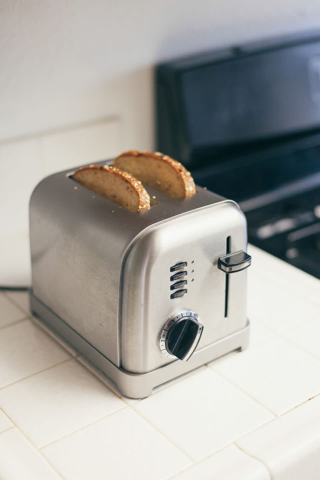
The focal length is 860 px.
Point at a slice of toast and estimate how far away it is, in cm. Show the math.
Position in the image: (158, 172)
Endpoints: (119, 156), (195, 188)
Apparent span = sqrt((195 - 119)^2 + (188 - 156)^2) = 82 px
Real span ≈ 9.6 cm
Distance from the camera = focal length * real span / apparent span = 860 * 9.6 / 82 = 100.7 cm
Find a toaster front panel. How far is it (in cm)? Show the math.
Position in the image: (182, 283)
Endpoints: (123, 366), (235, 204)
Apparent span = sqrt((235 - 123)^2 + (366 - 204)^2) = 197 px
Real span ≈ 21.1 cm
Distance from the camera = focal length * real span / apparent span = 860 * 21.1 / 197 = 92.1 cm
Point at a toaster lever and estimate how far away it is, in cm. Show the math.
Position in the image: (234, 262)
Endpoints: (218, 266), (250, 258)
Apparent span = sqrt((250 - 218)^2 + (266 - 258)^2) = 33 px
Real span ≈ 3.6 cm
Distance from the camera = focal length * real span / apparent span = 860 * 3.6 / 33 = 93.8 cm
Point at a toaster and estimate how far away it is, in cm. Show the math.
Position in the image: (139, 280)
Endpoints: (29, 232), (248, 326)
Apparent span = sqrt((248 - 29)^2 + (326 - 232)^2) = 238 px
Real span ≈ 25.9 cm
Distance from the camera = focal length * real span / apparent span = 860 * 25.9 / 238 = 93.6 cm
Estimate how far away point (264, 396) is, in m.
0.94
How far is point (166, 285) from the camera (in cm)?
90.6
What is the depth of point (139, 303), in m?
0.90
